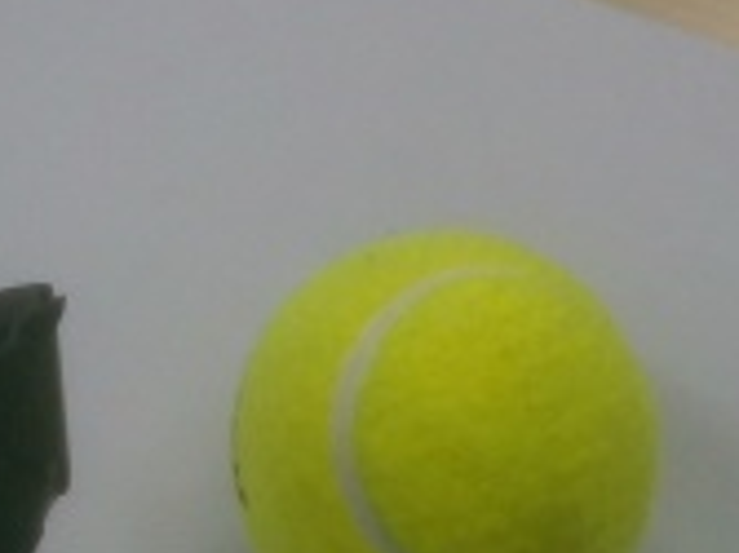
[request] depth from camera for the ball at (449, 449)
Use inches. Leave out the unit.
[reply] 4.9
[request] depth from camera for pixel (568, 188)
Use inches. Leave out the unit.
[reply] 9.7
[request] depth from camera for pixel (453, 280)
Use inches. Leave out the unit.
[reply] 5.3
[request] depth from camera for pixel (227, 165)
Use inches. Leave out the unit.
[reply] 9.8
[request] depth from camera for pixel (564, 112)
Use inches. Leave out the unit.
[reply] 10.5
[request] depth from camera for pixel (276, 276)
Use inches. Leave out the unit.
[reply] 8.8
